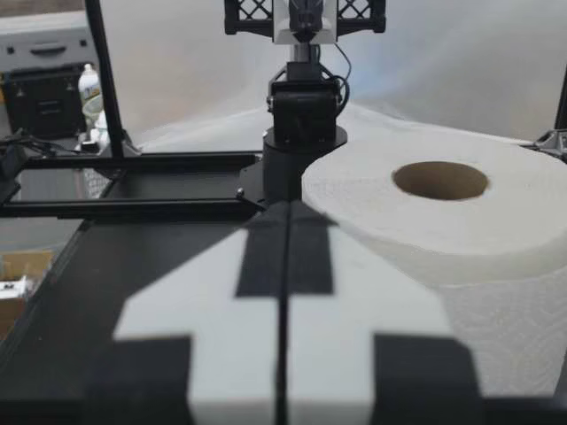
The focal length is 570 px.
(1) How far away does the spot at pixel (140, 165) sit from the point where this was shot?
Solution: 97.8 cm.
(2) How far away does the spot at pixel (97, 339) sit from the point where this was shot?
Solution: 57.6 cm.
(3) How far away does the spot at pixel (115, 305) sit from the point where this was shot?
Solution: 62.6 cm.
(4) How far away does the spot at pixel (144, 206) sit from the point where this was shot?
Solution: 82.2 cm.
